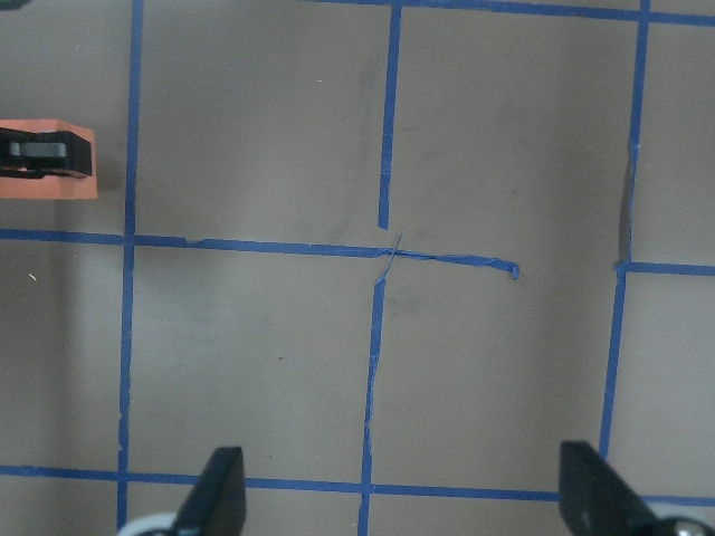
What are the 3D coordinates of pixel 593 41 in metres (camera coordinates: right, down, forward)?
(0.222, -0.216, 0.488)

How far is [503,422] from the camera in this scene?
515mm

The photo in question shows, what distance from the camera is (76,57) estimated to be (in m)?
0.484

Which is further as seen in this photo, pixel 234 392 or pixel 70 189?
pixel 234 392

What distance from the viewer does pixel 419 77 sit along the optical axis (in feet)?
1.603

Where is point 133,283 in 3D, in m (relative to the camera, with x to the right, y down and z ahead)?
(-0.217, 0.012, 0.500)

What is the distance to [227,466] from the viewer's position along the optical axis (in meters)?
0.133

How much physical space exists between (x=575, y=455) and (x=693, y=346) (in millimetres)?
466

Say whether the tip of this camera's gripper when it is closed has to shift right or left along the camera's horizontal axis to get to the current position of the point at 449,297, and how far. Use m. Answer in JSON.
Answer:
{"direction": "right", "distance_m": 0.076}

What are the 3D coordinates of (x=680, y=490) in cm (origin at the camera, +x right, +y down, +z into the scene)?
(32.6, 22.4, 52.2)

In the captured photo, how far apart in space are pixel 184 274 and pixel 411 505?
0.321 metres

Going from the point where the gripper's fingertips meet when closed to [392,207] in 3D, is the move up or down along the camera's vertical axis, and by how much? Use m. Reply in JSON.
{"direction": "up", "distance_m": 0.118}

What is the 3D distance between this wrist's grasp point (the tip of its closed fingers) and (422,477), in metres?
0.391

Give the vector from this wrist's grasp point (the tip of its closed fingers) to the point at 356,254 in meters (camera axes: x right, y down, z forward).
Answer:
(-0.014, -0.073, 0.340)

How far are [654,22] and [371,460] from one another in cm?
50.2

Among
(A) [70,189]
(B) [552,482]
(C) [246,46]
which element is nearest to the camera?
(A) [70,189]

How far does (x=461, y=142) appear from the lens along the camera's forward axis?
49.4 centimetres

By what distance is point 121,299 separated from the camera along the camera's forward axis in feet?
1.644

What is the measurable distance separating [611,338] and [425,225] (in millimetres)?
216

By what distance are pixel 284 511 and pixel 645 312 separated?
16.09 inches

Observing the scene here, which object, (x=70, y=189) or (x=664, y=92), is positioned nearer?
(x=70, y=189)

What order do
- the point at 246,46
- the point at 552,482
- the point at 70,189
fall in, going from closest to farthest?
the point at 70,189, the point at 246,46, the point at 552,482

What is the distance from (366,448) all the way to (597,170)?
35.1cm

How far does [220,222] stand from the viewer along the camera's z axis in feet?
1.630

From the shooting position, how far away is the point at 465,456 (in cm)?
51.7

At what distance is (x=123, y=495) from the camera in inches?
20.29

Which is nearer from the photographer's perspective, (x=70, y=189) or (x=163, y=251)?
(x=70, y=189)
